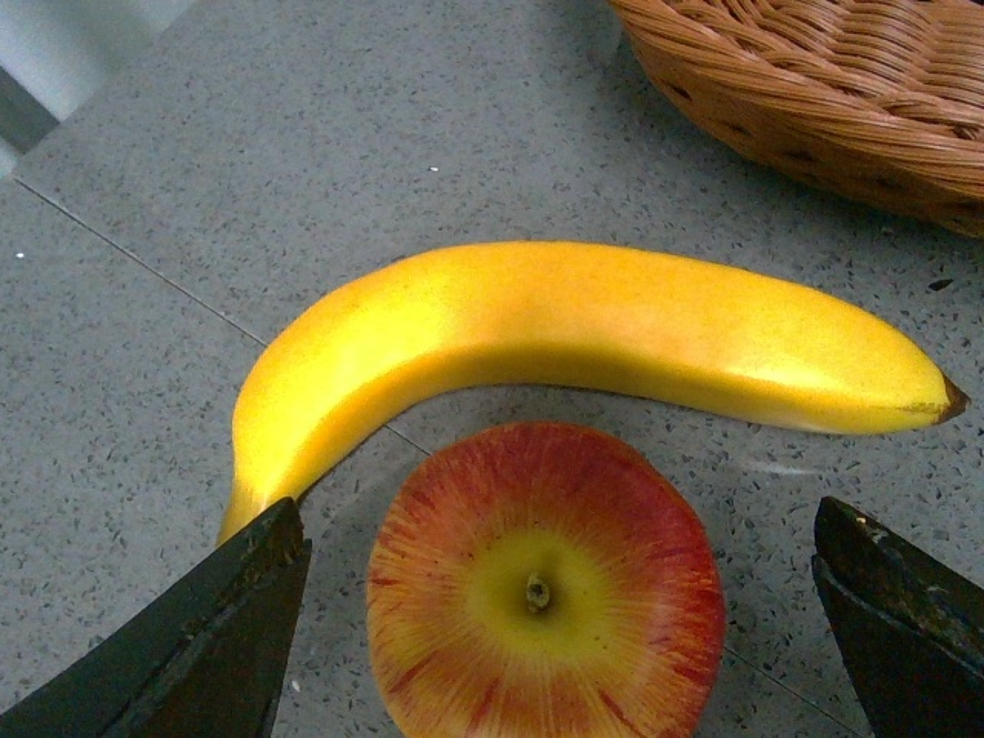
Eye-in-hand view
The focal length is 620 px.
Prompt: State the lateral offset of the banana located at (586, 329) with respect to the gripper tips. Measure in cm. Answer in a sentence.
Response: The horizontal offset in the image from the tool tip to the banana located at (586, 329) is 1.5 cm right.

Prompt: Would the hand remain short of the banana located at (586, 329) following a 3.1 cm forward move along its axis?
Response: yep

